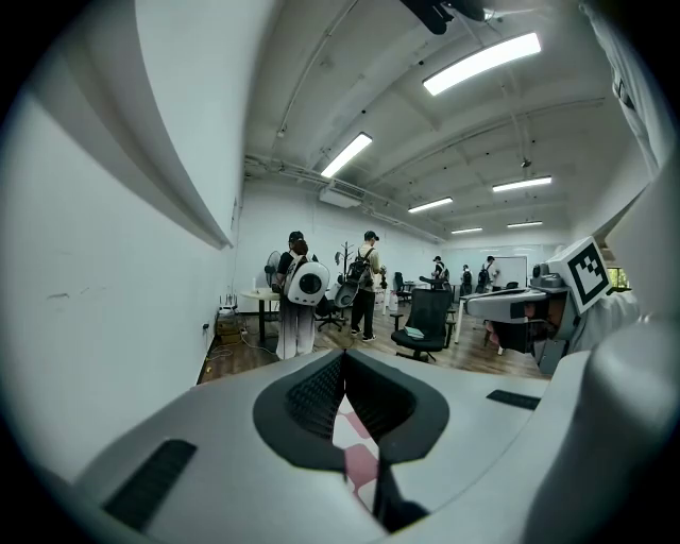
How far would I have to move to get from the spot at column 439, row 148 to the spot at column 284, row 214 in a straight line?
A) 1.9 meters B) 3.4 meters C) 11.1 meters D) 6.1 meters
B) 3.4 meters
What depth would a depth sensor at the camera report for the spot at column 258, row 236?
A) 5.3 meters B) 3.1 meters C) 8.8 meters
B) 3.1 meters
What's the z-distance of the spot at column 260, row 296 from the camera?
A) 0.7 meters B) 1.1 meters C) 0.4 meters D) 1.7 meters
D) 1.7 meters
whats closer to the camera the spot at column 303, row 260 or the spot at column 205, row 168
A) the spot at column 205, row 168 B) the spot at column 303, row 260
A) the spot at column 205, row 168
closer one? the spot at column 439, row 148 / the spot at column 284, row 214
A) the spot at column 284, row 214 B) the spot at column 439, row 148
B) the spot at column 439, row 148
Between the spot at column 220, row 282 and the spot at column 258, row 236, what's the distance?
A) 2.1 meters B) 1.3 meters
B) 1.3 meters
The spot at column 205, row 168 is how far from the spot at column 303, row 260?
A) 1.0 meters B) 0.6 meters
A) 1.0 meters
